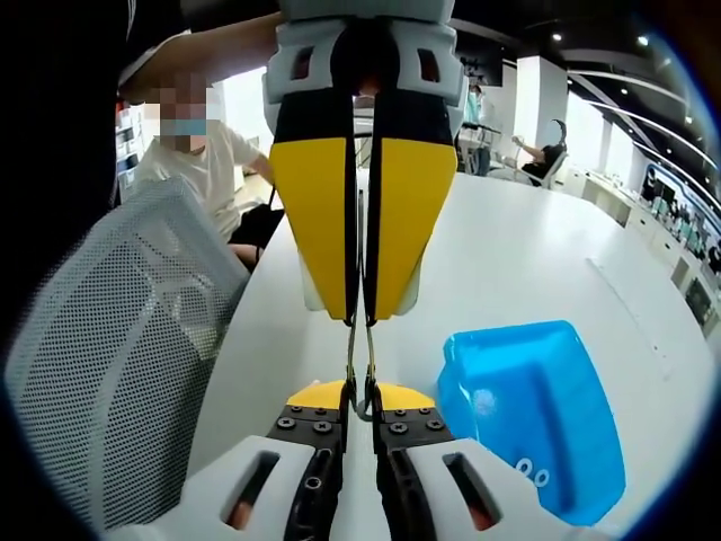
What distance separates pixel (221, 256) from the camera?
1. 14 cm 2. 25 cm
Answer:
2
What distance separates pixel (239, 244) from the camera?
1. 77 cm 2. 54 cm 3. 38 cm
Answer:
1
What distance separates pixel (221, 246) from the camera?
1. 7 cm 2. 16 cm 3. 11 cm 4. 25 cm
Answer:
4
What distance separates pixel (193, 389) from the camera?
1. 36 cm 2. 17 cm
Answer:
2
